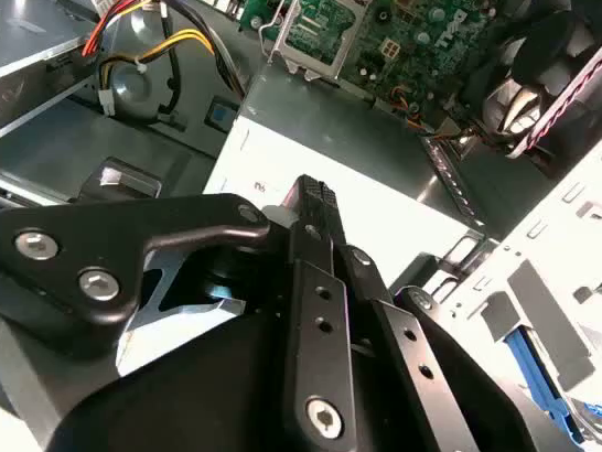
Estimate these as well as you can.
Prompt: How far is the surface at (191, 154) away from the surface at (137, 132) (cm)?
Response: 4.5 cm

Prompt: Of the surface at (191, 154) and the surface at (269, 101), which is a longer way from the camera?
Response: The surface at (191, 154)

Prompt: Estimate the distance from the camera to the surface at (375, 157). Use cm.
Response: 24.3 cm

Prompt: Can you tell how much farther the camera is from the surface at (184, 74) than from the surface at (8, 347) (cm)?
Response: 26.3 cm

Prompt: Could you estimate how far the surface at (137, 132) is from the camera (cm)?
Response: 33.8 cm

